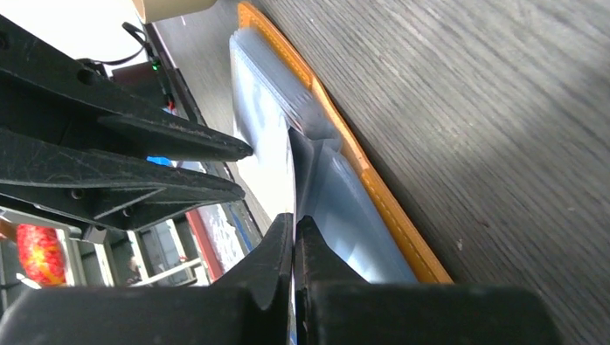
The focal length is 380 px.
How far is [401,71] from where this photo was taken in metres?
0.099

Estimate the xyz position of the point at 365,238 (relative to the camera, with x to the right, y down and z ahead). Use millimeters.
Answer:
(20, 22, 125)

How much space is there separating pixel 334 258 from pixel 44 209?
15.2cm

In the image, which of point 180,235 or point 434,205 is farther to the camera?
point 180,235

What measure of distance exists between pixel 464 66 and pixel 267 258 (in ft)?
0.208

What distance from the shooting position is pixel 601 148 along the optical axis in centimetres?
6.2

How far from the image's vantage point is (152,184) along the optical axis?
16.9cm

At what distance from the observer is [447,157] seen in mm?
94

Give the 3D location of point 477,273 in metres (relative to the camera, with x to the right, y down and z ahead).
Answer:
(0.045, 0.027, 0.099)

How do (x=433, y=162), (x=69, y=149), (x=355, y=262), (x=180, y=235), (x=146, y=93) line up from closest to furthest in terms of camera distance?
1. (x=433, y=162)
2. (x=355, y=262)
3. (x=69, y=149)
4. (x=146, y=93)
5. (x=180, y=235)

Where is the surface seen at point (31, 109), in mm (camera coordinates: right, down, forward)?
(-123, -28, 168)

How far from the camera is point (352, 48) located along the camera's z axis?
0.115m

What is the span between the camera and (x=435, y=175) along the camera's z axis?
101 mm

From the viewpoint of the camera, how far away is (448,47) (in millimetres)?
83

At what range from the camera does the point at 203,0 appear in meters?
0.188

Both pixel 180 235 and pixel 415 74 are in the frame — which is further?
pixel 180 235

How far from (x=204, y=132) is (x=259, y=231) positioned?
0.170 metres

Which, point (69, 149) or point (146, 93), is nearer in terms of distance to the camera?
point (69, 149)

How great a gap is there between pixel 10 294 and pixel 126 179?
177.11 inches

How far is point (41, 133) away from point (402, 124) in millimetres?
162

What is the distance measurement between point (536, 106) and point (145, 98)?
457mm

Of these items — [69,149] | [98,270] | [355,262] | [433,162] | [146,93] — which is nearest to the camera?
[433,162]

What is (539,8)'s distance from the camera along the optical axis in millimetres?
63
